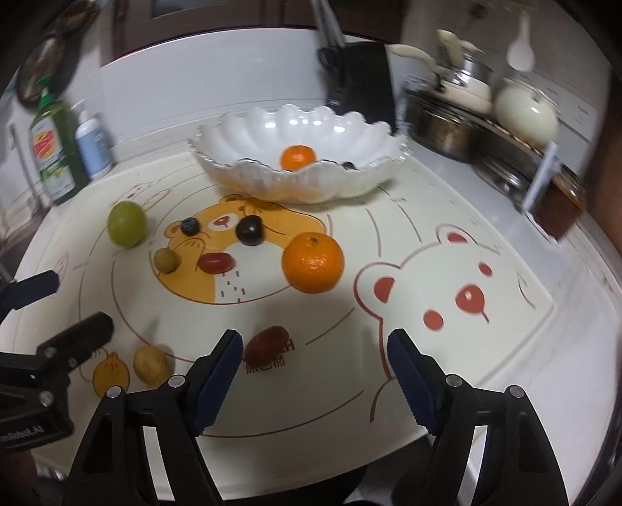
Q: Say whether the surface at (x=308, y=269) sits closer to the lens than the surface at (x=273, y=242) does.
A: yes
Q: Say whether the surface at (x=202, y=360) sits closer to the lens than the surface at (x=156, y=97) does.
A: yes
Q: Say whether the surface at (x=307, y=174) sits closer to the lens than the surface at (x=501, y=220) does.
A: yes
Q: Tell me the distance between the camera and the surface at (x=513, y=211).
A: The camera is 33.6 centimeters from the surface at (x=513, y=211).
